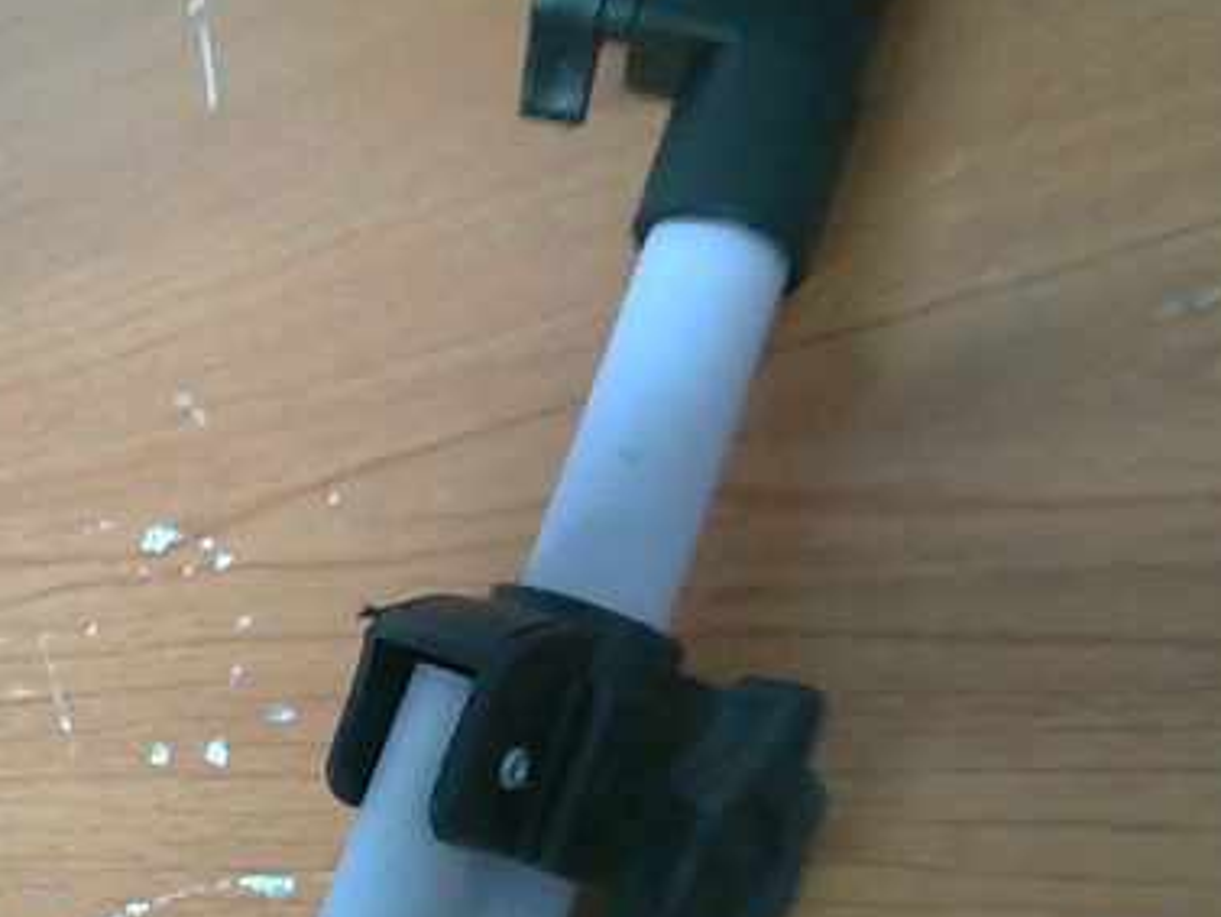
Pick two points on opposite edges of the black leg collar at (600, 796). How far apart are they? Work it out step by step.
Physical span ≈ 5.1 cm
Endpoints: (348, 701), (802, 873)
Apparent span = √((802 - 348)² + (873 - 701)²) = 485 px
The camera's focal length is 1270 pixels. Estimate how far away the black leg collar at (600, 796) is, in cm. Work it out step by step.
Distance = focal length · physical span / apparent span = 1270 · 5.1 / 485 = 13.4 cm
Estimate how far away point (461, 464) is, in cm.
20.4
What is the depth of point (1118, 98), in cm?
16.9
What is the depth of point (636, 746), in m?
0.131
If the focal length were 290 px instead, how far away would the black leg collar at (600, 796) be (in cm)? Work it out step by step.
Distance = focal length · physical span / apparent span = 290 · 5.1 / 485 = 3.0 cm
